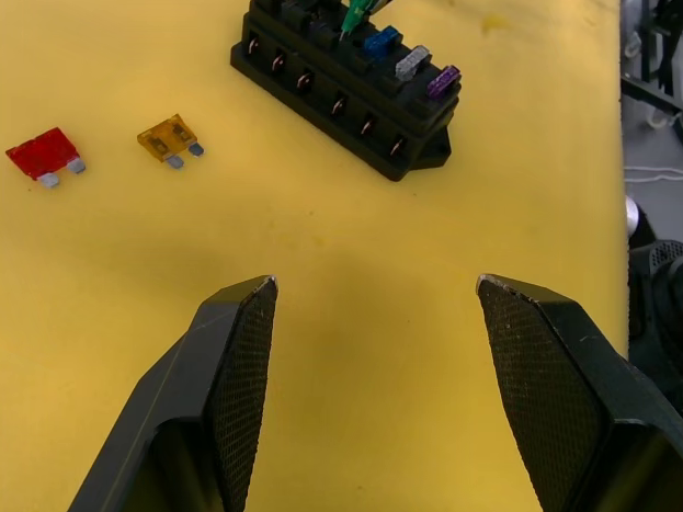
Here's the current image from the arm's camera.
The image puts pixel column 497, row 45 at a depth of 25.2 cm.
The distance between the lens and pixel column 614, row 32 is 29.2 cm.
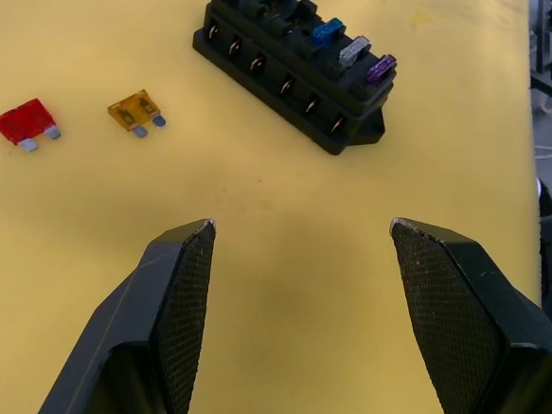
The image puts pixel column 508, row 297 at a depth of 6.1 cm.
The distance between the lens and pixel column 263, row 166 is 17.0 cm.
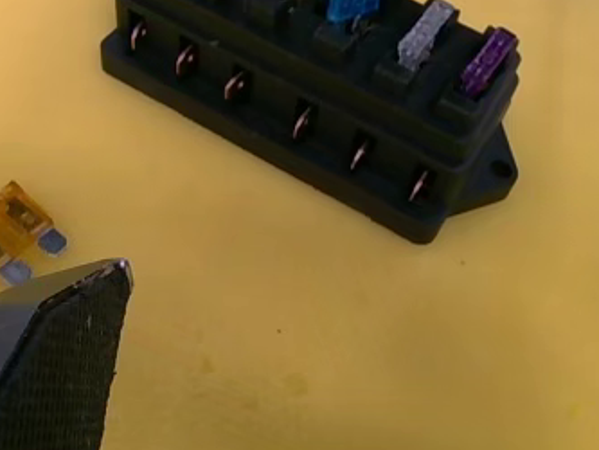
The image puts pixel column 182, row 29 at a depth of 16.4 cm.
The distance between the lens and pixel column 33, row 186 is 16.5 cm.
